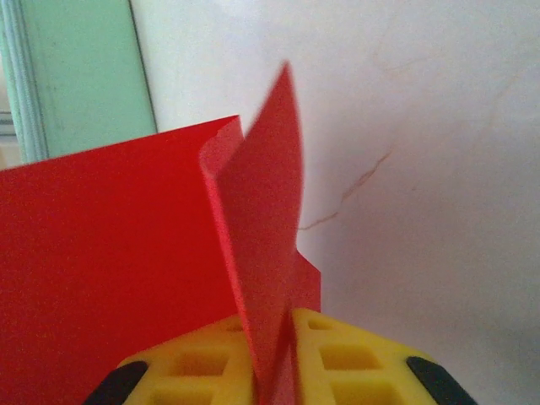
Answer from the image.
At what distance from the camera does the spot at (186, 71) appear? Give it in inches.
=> approx. 8.4 inches
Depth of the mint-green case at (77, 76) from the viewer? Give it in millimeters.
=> approx. 244 millimeters
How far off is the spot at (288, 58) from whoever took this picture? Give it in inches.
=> approx. 5.2 inches
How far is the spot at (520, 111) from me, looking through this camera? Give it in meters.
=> approx. 0.074 meters
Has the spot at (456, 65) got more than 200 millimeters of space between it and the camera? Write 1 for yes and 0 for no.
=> 0
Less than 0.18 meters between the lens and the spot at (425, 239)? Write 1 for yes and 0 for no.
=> 1
